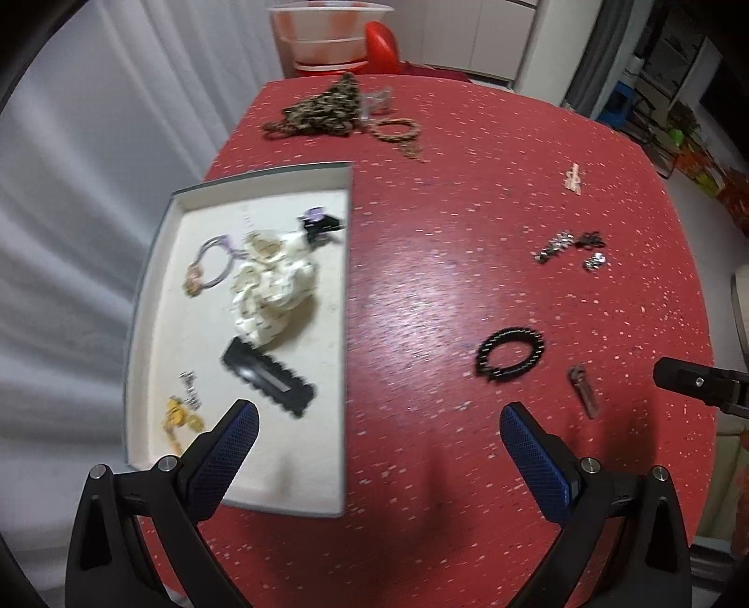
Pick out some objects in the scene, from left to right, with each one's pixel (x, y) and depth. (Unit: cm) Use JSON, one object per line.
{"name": "silver hair clip", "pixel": [192, 400], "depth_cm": 20.5}
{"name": "white scrunchie", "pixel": [278, 273], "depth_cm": 17.6}
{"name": "black hair clip", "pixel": [280, 383], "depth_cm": 20.4}
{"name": "white tray", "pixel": [294, 466], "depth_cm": 19.1}
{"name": "black hair clip", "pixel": [315, 222], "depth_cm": 22.4}
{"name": "brown hair tie", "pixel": [410, 135], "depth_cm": 28.4}
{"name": "black hair tie", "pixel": [534, 338], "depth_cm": 21.4}
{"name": "silver hair clip", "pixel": [563, 240], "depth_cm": 24.1}
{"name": "beige hair clip", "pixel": [572, 182], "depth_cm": 27.3}
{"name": "black hair clip", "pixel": [588, 241], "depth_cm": 24.5}
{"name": "silver hair clip", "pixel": [598, 259], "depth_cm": 23.8}

